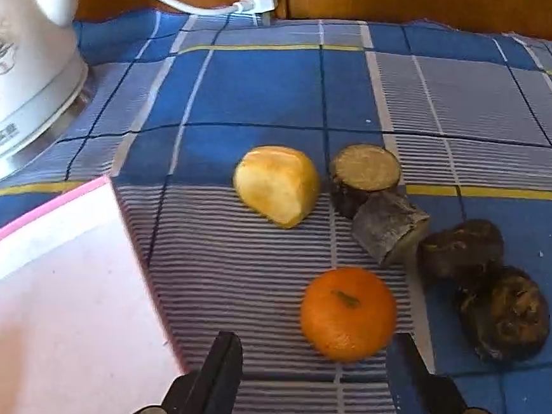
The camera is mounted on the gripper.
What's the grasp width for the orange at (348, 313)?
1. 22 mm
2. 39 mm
2.
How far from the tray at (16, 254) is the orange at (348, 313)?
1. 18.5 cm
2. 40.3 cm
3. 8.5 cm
1.
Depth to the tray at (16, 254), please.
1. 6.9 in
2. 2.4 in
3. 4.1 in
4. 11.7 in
1.
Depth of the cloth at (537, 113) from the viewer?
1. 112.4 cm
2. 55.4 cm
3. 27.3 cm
3.
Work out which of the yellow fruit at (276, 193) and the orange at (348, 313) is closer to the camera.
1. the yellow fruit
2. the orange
2.
